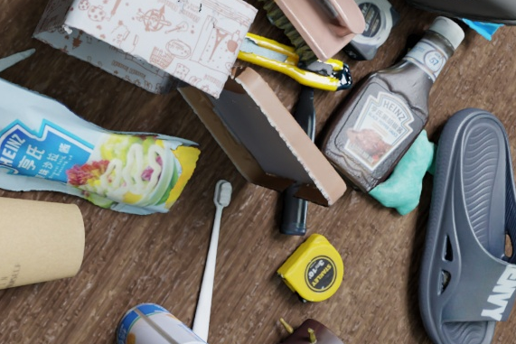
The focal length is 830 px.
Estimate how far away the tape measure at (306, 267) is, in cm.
81.1
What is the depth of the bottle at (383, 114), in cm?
83.5
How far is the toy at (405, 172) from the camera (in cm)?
86.5
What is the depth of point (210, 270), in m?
0.76
